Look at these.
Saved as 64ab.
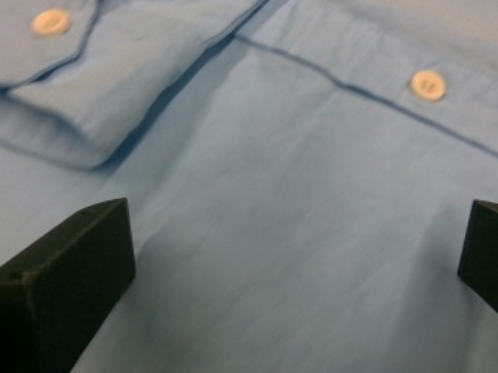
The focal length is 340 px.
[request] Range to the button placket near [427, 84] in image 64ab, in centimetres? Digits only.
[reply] 21.3
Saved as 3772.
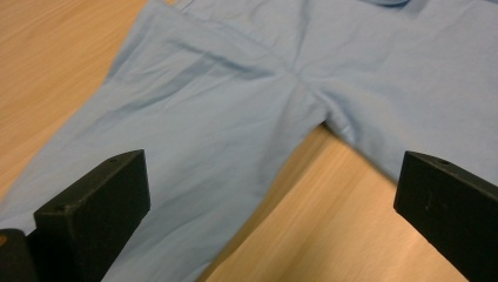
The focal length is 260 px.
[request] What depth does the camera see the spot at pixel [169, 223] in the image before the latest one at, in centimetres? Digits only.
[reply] 19.1
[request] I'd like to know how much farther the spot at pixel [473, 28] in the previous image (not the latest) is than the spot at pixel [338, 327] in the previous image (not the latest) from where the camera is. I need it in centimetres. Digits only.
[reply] 6.1
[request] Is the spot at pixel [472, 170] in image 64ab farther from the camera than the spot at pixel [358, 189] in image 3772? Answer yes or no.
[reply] Yes.
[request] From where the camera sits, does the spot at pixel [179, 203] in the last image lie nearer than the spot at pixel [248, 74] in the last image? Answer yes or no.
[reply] Yes.
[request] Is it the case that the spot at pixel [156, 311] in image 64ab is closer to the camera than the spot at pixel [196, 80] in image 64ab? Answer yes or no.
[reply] Yes.
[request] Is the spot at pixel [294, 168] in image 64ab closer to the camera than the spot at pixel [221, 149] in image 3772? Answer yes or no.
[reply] No.
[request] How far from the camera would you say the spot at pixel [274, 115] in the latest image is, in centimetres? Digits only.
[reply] 18.4
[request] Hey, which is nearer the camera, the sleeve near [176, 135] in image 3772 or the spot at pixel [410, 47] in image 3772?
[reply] sleeve near [176, 135] in image 3772
